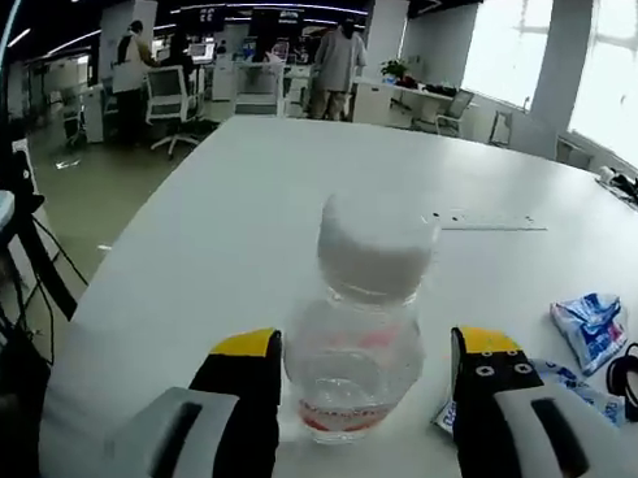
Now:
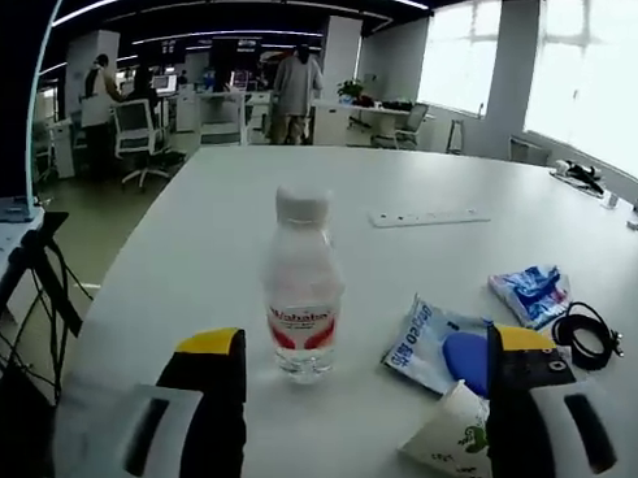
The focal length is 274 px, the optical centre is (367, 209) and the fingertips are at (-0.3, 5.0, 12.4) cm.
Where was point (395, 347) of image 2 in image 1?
[449, 404]
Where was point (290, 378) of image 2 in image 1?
[317, 438]
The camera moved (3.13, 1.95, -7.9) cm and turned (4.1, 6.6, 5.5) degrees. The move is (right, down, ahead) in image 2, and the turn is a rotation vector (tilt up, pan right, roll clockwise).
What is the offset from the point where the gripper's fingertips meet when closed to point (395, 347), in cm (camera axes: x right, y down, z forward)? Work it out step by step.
Same point in image 1: (449, 404)
Lens distortion: too large to triangulate
Estimated depth ≈ 24.0 cm
Right of the camera ≈ 2.8 cm
Down from the camera ≈ 13.3 cm
Offset = (right, down, depth) − fingertips = (2.8, 13.3, 24.0) − (-0.3, 5.0, 12.4) = (3.1, 8.3, 11.6) cm
Would closing now pinch that exact spot? no
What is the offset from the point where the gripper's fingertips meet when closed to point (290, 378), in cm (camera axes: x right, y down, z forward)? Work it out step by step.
Same point in image 1: (317, 438)
Lens distortion: too large to triangulate
Estimated depth ≈ 20.0 cm
Right of the camera ≈ -6.7 cm
Down from the camera ≈ 14.8 cm
Offset = (right, down, depth) − fingertips = (-6.7, 14.8, 20.0) − (-0.3, 5.0, 12.4) = (-6.4, 9.8, 7.6) cm
Would closing now pinch that exact spot? no
